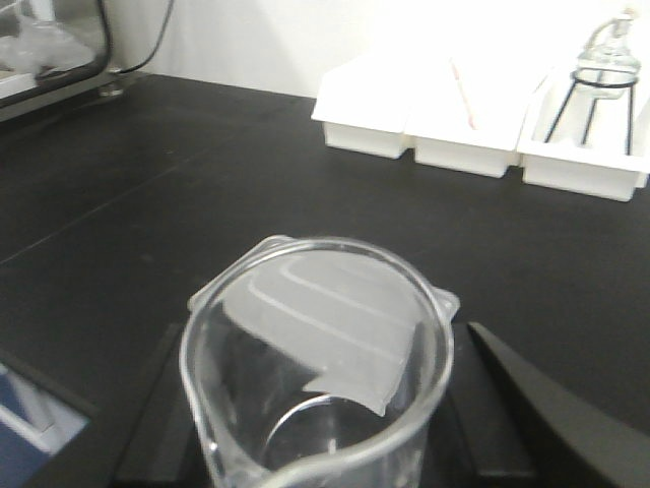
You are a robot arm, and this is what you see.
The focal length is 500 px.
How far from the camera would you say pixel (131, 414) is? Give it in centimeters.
It's about 8.4 centimeters away.
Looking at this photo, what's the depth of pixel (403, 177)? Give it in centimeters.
Estimated at 72.3 centimeters.
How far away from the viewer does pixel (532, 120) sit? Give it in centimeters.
Its depth is about 65.7 centimeters.
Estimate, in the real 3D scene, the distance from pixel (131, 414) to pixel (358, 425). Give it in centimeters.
Straight line: 4.9 centimeters.
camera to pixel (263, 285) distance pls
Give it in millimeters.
It's about 116 millimeters away.
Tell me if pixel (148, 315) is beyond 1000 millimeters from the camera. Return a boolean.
False
